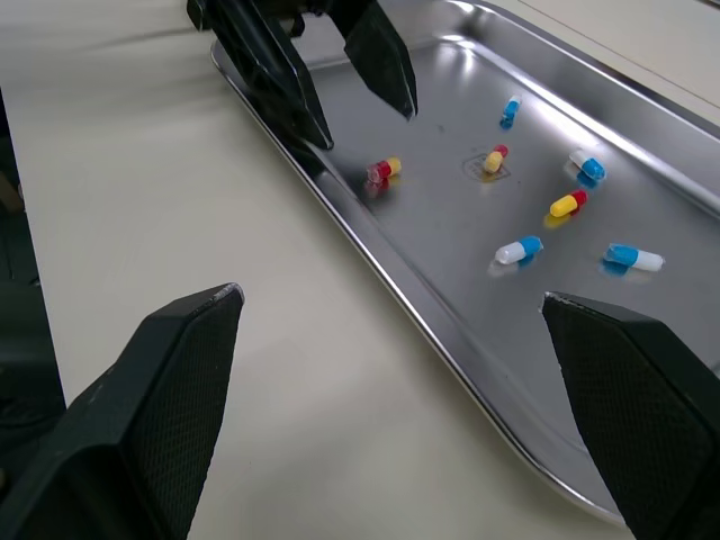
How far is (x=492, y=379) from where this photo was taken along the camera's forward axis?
12.6 centimetres

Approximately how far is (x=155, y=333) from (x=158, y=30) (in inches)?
11.61

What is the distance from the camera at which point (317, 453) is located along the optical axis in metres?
0.13

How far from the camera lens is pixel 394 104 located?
0.21 m

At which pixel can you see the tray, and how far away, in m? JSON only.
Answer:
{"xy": [449, 242], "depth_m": 0.189}

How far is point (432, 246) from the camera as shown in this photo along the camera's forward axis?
186mm

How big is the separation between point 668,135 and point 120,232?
0.915 ft

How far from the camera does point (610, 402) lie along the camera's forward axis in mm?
75

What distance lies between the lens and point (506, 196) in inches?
8.39

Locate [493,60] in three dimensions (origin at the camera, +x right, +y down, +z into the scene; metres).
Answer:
(0.094, -0.149, 0.303)

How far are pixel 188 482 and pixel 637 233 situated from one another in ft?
0.70

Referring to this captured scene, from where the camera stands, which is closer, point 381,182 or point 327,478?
point 327,478

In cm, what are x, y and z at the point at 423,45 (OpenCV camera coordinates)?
(4.6, -15.9, 30.5)

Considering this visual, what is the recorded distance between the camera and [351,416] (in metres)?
0.14

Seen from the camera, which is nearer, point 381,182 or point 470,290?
point 470,290

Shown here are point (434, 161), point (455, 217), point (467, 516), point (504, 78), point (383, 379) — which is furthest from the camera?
point (504, 78)

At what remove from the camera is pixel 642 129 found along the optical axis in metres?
0.24

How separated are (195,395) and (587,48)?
38.5cm
